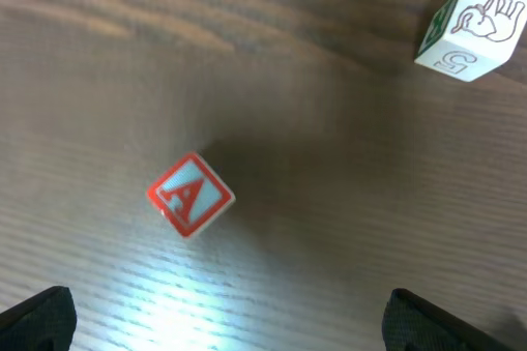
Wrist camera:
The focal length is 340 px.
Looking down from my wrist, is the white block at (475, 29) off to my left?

no

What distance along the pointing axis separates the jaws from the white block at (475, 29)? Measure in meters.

Around 0.092 meters to go.

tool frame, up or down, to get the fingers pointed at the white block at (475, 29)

The gripper should go up.

